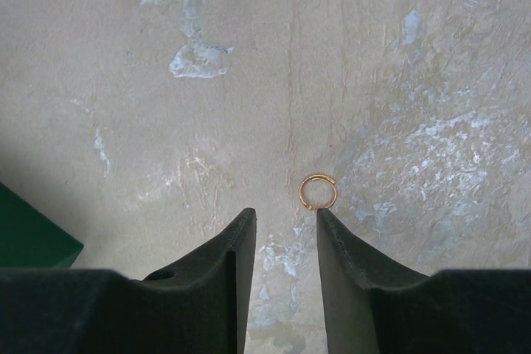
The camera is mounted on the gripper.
What lateral offset separates the green box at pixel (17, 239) from the gripper's fingertips? 6.2 inches left
What's the forward offset of the green box from the fingertips along the tool axis? 0.3 inches
